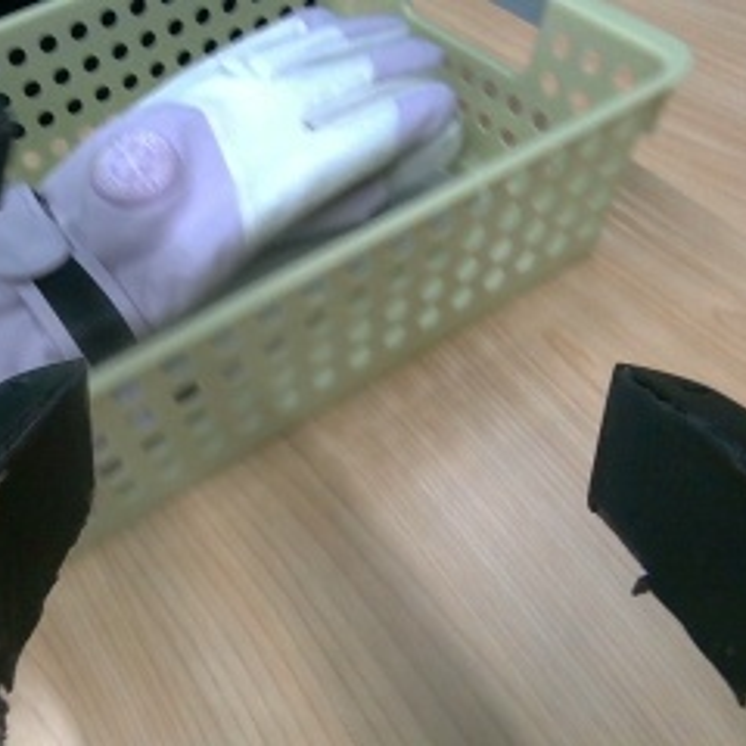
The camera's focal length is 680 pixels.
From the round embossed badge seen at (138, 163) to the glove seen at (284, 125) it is 52 millimetres.
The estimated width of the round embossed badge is 29 millimetres.
